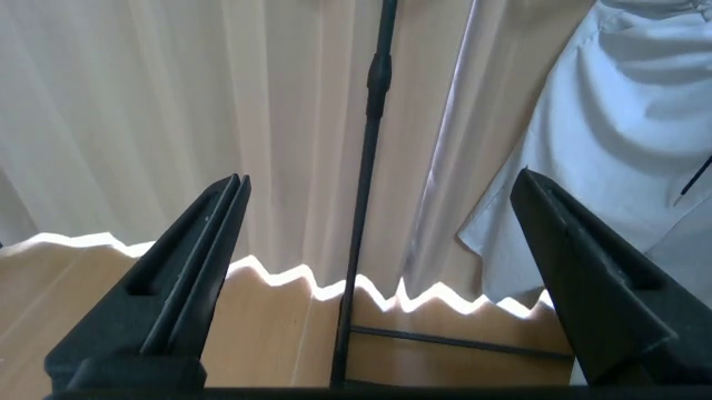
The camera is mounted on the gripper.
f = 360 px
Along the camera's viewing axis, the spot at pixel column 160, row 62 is 32 in out.
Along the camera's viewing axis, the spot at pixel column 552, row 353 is 44 in out.
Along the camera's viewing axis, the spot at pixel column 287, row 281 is 49 in out.
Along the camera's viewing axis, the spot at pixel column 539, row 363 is 43 in out.
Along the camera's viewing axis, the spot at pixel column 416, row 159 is 35 in out.
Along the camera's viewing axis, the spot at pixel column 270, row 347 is 43 in out.
